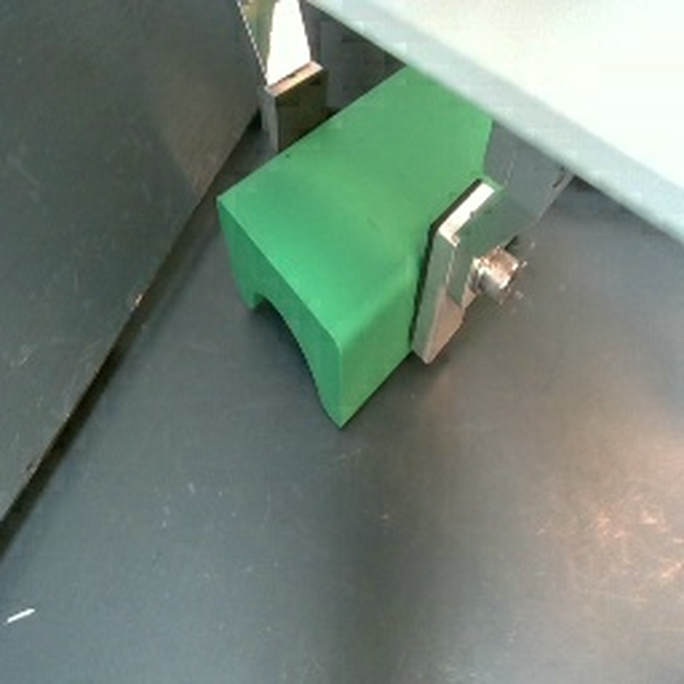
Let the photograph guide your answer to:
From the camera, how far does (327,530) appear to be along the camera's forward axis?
0.395 ft

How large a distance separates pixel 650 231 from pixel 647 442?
0.253 ft

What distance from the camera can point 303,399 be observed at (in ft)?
0.461

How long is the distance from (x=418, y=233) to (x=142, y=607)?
0.113m

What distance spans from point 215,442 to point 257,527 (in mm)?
26

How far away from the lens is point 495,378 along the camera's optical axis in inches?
5.55

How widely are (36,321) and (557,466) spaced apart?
164 mm

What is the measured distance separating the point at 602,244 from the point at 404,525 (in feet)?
0.396

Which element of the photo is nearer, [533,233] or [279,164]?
[279,164]

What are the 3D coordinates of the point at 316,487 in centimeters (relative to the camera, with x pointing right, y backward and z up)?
(-0.5, -12.6, -3.2)

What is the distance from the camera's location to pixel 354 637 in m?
0.108

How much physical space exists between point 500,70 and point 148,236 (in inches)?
5.23

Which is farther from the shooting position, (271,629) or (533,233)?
(533,233)

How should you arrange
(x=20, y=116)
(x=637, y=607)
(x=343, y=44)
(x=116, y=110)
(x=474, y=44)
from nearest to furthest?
(x=474, y=44)
(x=637, y=607)
(x=20, y=116)
(x=116, y=110)
(x=343, y=44)

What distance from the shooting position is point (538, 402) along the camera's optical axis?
136mm

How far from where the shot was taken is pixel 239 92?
0.648ft

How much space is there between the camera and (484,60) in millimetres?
67

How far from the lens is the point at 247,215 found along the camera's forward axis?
13.5cm

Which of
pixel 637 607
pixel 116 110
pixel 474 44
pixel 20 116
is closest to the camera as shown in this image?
pixel 474 44

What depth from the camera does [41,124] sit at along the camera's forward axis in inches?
5.41

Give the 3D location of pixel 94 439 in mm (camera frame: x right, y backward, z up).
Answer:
(-79, -136, -23)

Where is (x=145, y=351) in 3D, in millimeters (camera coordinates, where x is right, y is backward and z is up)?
(-69, -152, -2)

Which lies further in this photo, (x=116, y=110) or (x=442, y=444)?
(x=116, y=110)
